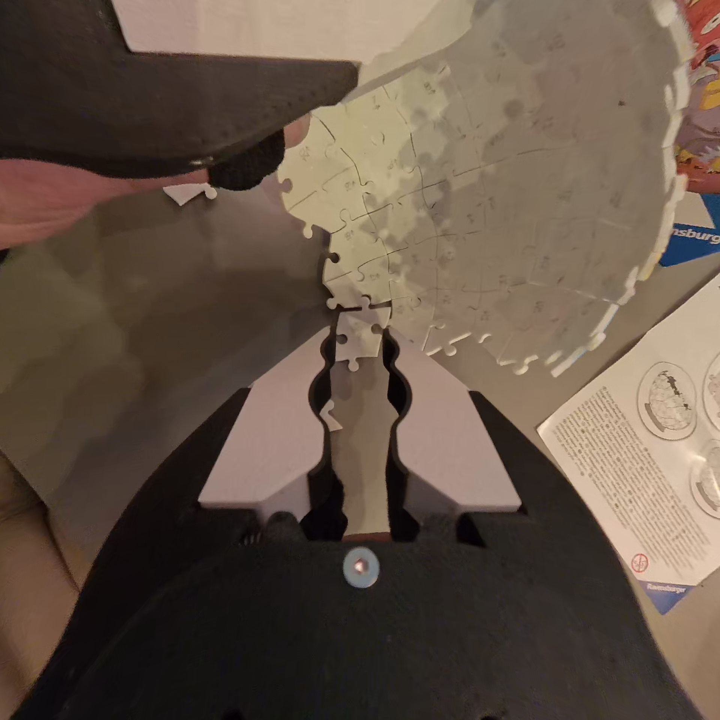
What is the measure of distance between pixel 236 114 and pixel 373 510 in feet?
0.55

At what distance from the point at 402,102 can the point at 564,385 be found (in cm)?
17.3

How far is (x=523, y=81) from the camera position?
3.51 inches

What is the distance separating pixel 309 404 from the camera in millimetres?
88

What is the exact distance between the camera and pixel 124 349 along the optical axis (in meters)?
0.14

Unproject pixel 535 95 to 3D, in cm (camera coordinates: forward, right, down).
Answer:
(8.9, 5.2, -7.8)

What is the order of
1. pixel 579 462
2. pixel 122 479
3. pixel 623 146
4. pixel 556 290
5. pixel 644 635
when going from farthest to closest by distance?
1. pixel 579 462
2. pixel 122 479
3. pixel 556 290
4. pixel 623 146
5. pixel 644 635

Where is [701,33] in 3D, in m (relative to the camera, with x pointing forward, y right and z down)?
(0.124, 0.140, -0.134)

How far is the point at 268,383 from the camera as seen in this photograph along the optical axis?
0.316ft

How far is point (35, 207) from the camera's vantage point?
70 mm

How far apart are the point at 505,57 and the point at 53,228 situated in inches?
5.46

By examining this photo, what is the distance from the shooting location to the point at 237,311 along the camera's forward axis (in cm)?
15.5

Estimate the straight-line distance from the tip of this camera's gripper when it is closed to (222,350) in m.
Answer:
0.07

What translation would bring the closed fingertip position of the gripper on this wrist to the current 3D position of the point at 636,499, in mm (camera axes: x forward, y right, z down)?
(37, 173, 102)

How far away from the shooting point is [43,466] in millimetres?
138

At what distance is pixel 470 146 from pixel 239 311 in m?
0.12

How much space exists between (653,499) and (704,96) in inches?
8.52

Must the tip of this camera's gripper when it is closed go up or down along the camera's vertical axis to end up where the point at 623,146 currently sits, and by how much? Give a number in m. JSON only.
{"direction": "up", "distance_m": 0.040}

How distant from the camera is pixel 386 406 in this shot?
167 millimetres

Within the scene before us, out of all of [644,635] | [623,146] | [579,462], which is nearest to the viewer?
[644,635]

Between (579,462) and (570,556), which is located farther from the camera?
(579,462)

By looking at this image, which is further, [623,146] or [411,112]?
[411,112]

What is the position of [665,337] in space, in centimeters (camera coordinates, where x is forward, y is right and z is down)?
(19.8, 20.1, -1.5)

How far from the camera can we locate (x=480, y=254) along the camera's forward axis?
133mm

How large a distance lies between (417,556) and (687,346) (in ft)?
0.85

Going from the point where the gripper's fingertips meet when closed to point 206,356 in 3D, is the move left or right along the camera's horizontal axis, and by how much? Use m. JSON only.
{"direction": "left", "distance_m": 0.077}

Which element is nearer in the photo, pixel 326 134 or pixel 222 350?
pixel 326 134
